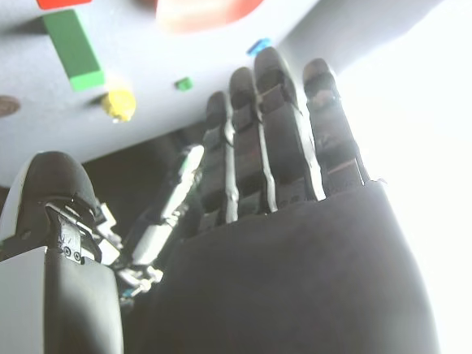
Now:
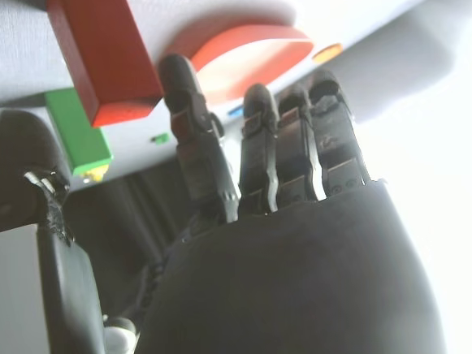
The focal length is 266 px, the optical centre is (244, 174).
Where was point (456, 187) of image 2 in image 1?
out of view
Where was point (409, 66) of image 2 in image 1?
out of view
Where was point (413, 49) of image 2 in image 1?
out of view
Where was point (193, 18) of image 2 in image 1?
out of view
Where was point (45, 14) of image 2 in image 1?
out of view
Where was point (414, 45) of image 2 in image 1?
out of view
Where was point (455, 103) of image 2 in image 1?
out of view
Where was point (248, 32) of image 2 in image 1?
out of view
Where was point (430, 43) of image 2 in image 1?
out of view
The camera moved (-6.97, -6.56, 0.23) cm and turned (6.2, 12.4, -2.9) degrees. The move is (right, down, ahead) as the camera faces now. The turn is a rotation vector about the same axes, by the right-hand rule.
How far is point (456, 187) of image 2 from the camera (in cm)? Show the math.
Match in image 1: out of view, so can't triangulate
Depth by eye ≈ 47.2 cm
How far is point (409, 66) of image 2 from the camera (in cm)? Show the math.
Match in image 1: out of view, so can't triangulate
Depth by eye ≈ 44.3 cm
